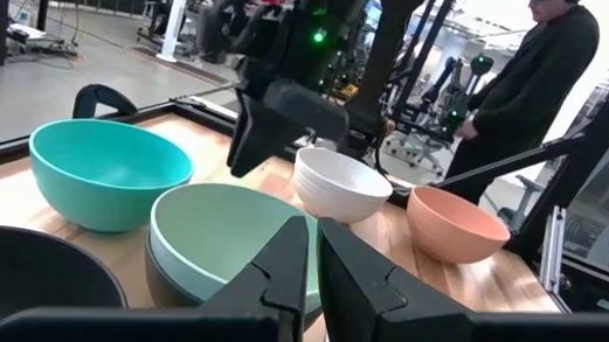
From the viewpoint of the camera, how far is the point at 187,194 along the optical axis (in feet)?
0.975

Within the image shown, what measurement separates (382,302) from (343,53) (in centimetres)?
27.8

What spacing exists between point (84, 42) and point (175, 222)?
16.935ft

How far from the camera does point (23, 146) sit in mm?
421

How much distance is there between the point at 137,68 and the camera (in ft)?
14.156

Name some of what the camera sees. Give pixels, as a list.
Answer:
- person (526, 74)

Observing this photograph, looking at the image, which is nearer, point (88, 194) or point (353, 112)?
point (88, 194)

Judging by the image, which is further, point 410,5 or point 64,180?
point 410,5

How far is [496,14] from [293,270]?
15.348ft

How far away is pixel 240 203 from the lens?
0.323m

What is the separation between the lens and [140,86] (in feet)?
12.238

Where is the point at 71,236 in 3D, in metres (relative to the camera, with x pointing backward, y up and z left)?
(-0.339, -0.061, 0.217)

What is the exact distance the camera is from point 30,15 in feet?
12.235

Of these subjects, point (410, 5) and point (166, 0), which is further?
point (166, 0)

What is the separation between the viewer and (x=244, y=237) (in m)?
0.324

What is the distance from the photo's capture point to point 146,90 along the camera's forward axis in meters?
3.671

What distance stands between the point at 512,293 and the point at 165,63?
5.012 meters

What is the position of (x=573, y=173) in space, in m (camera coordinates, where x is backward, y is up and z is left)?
(-0.671, -0.004, -0.461)
